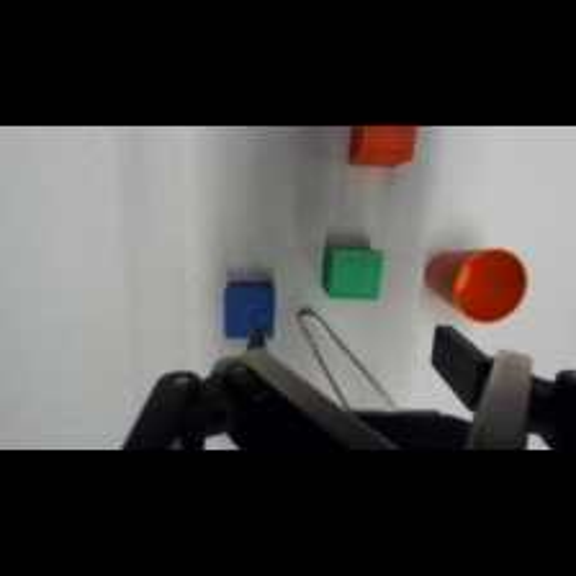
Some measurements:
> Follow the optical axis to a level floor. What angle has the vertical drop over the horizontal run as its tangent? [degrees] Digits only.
78
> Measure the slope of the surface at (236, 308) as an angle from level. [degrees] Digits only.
2
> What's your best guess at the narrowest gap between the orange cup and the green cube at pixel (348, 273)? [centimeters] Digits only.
6.8
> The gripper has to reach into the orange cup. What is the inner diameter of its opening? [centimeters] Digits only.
7.5
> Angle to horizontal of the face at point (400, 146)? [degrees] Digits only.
4
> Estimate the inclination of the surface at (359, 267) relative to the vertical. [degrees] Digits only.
86
